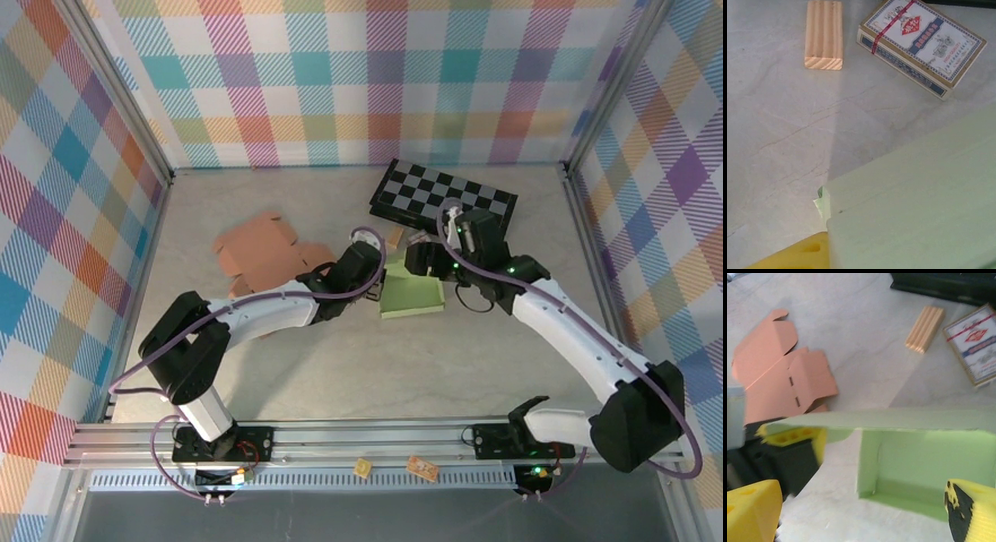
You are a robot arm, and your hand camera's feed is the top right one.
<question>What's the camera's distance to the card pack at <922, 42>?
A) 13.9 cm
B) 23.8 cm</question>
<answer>B) 23.8 cm</answer>
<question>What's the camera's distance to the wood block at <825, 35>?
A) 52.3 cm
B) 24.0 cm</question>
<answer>B) 24.0 cm</answer>
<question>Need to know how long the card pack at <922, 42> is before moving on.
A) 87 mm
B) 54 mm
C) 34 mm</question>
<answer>A) 87 mm</answer>
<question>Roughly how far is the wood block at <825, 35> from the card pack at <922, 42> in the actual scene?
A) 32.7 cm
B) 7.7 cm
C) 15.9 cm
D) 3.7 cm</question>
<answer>B) 7.7 cm</answer>
